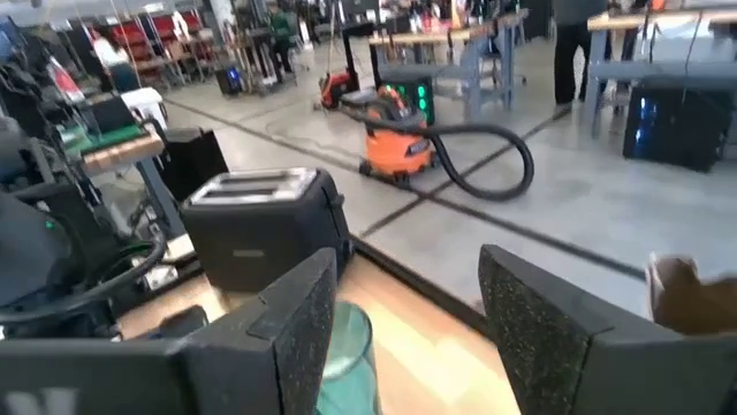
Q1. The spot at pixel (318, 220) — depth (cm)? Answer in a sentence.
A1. Relative to the camera, the spot at pixel (318, 220) sits at a depth of 56.2 centimetres.

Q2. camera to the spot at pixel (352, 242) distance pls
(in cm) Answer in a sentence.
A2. From the lens, the spot at pixel (352, 242) is about 65.2 centimetres away.

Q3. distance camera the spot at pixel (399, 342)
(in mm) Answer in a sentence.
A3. From the viewpoint of this photo, the spot at pixel (399, 342) is 507 millimetres away.

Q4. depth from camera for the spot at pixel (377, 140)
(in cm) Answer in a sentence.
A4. Relative to the camera, the spot at pixel (377, 140) sits at a depth of 285.9 centimetres.

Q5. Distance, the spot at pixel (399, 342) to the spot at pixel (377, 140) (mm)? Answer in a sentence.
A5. The Euclidean distance from the spot at pixel (399, 342) to the spot at pixel (377, 140) measures 2450 millimetres.

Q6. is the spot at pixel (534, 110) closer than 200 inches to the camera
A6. yes

